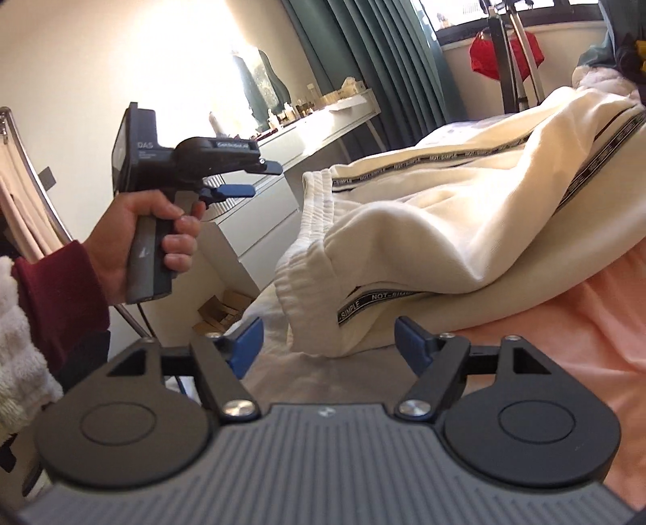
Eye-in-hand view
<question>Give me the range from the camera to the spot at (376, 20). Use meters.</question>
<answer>1.302 meters.</answer>
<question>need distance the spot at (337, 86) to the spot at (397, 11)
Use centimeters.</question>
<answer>It comes to 67.2 centimeters.</answer>
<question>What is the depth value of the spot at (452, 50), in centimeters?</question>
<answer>The depth is 125.0 centimeters.</answer>
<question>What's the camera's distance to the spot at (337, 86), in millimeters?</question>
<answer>Roughly 1753 millimeters.</answer>
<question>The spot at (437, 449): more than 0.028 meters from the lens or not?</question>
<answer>yes</answer>
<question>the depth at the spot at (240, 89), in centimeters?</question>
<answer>About 143.2 centimeters from the camera.</answer>
